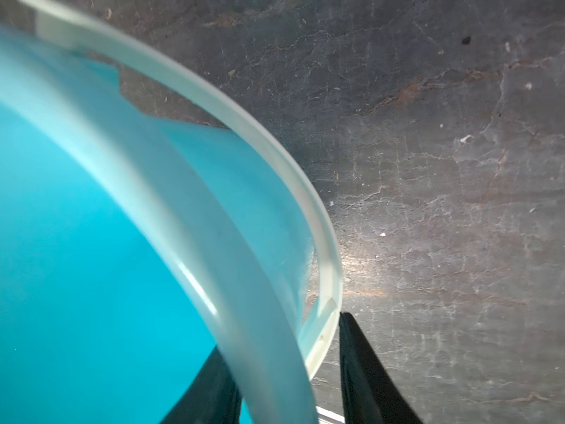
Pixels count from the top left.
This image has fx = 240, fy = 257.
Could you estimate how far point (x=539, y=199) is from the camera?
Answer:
approx. 179 millimetres
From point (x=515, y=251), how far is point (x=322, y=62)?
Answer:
approx. 218 millimetres
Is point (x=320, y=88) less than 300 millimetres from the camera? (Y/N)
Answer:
Y
